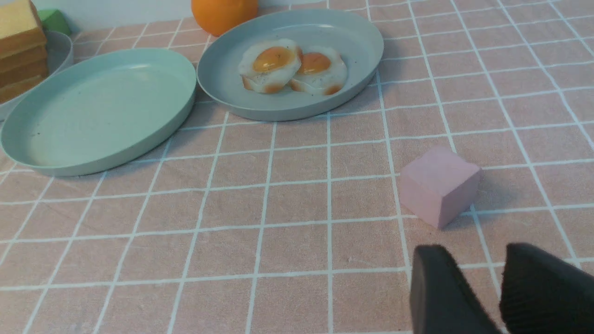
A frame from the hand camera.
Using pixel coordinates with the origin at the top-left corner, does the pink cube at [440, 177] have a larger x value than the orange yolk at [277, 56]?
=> yes
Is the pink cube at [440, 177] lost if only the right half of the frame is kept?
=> no
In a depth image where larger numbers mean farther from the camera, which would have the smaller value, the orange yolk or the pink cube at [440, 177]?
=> the pink cube
